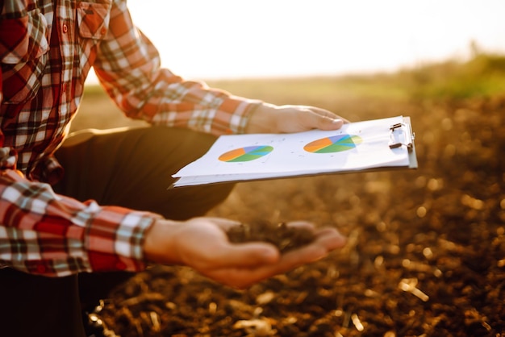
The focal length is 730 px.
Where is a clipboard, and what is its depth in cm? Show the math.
Pixel: (304, 152)
Edges: (173, 174), (413, 140)
Size in pixels = sqrt((413 - 173)^2 + (174 - 140)^2) = 242 px
True size ≈ 29.0 cm
Distance from the camera = focal length * true size / size in pixels = 730 * 29.0 / 242 = 87.5 cm
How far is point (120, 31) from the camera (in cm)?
101.3
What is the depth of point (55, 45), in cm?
88.5
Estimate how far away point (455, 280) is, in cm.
117.9
